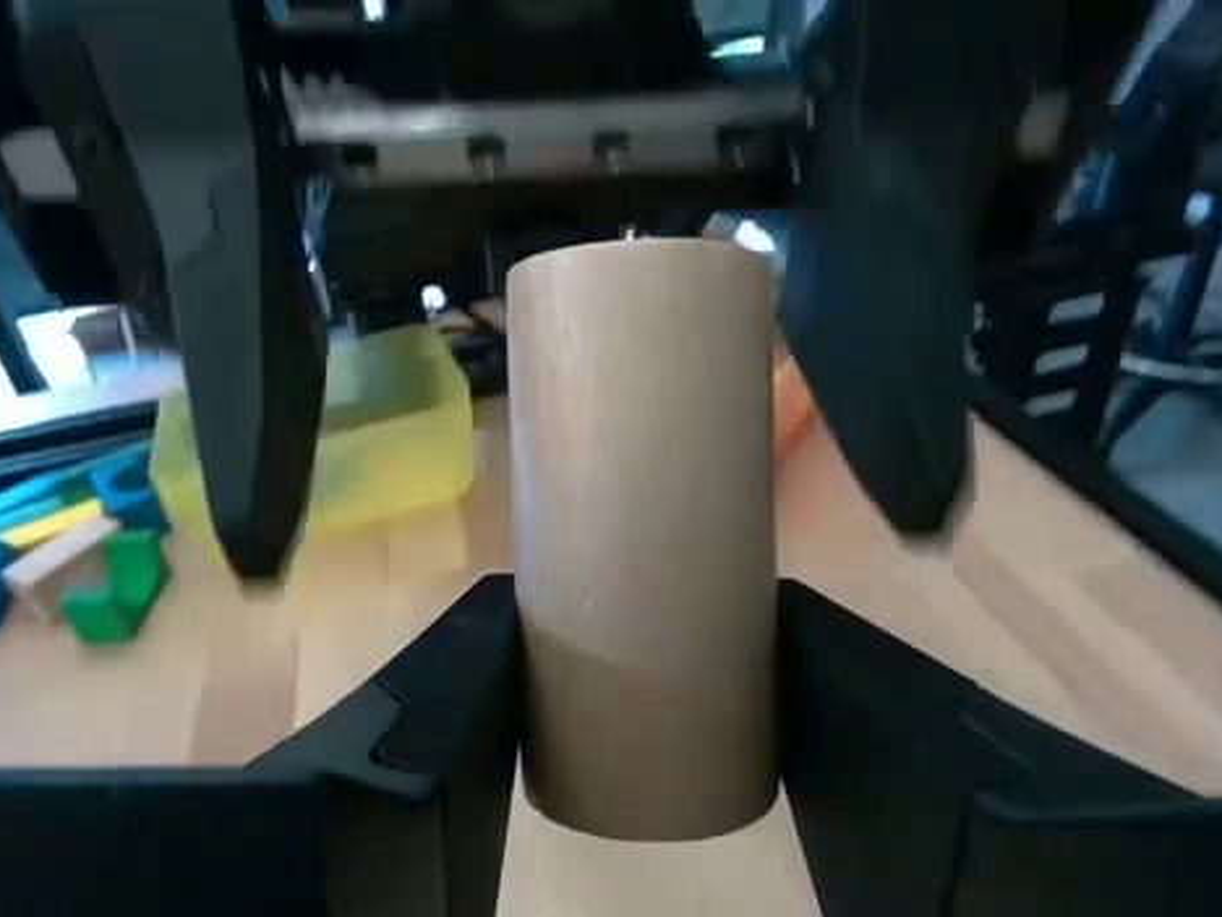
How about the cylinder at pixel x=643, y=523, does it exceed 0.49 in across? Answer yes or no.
yes

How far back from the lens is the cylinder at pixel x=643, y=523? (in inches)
I'd say 3.3 in.

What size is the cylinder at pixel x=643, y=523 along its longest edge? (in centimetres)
close to 6.0 cm

